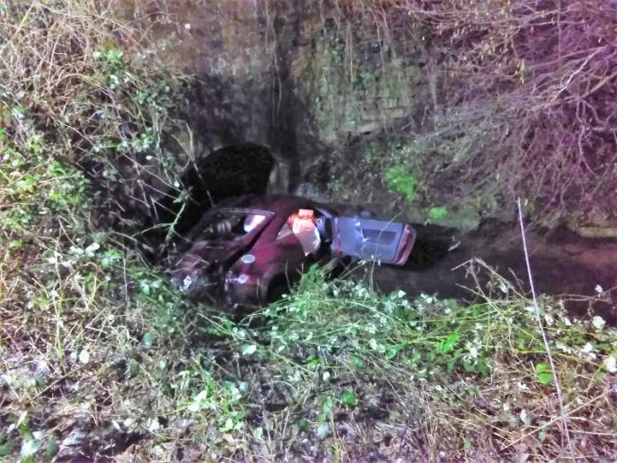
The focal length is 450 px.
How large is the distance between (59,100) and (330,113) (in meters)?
4.25

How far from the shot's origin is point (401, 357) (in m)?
2.78

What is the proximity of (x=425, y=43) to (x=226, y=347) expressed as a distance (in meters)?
4.68

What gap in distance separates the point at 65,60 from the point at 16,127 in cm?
68

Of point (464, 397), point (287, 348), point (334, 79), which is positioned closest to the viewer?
point (464, 397)

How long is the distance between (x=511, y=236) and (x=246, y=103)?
12.7ft

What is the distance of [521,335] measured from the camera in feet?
8.96

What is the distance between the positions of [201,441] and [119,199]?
209 centimetres

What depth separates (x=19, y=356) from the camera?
8.36 feet

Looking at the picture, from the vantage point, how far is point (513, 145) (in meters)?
5.12

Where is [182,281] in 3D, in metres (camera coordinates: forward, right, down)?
(4.16, -1.16, 0.46)

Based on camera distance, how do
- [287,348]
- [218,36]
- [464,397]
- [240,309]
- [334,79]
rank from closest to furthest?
[464,397] → [287,348] → [240,309] → [218,36] → [334,79]

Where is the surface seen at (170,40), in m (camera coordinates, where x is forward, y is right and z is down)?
(4.75, -1.45, -2.00)

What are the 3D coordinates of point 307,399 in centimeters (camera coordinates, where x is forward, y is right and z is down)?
(255, -1, 95)

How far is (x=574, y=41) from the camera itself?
4227 mm

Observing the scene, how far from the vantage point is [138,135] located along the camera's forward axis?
364 centimetres

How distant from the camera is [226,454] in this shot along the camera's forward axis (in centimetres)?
228

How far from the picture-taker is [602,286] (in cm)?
484

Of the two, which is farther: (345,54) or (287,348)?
(345,54)

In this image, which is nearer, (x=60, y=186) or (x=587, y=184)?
(x=60, y=186)

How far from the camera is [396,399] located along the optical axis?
2.52m

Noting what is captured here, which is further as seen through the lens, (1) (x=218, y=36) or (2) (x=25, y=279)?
(1) (x=218, y=36)

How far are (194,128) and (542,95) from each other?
3.77 metres
